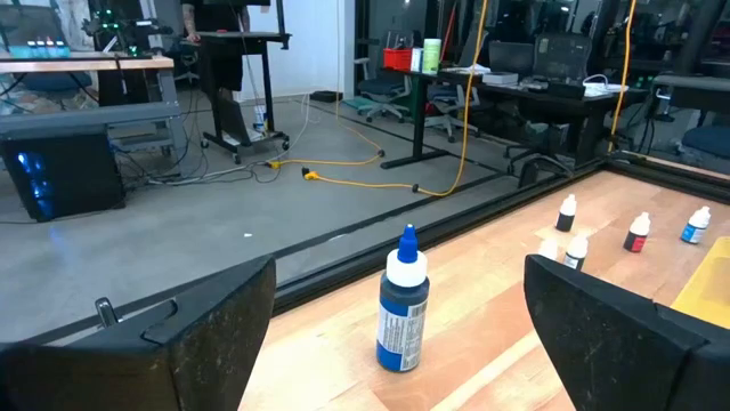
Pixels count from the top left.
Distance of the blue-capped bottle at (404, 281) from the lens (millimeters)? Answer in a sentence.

The blue-capped bottle at (404, 281) is at a depth of 244 millimeters.

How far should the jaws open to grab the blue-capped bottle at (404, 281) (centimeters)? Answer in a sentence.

The blue-capped bottle at (404, 281) is approximately 3.1 centimeters in width.

